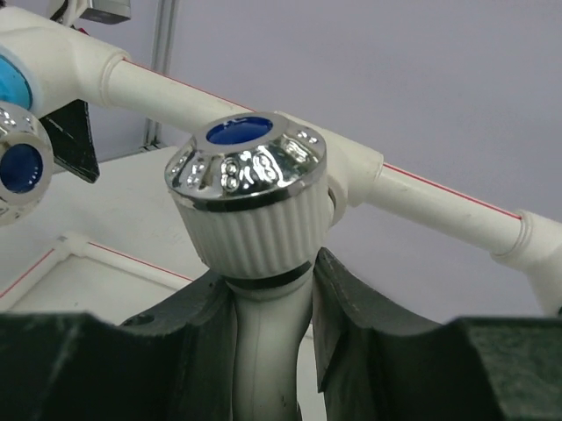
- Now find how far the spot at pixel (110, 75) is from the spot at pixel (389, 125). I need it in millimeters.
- about 501 millimeters
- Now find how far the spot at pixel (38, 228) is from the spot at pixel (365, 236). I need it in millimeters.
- about 582 millimeters
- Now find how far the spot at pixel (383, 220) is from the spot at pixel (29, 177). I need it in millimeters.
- about 617 millimeters
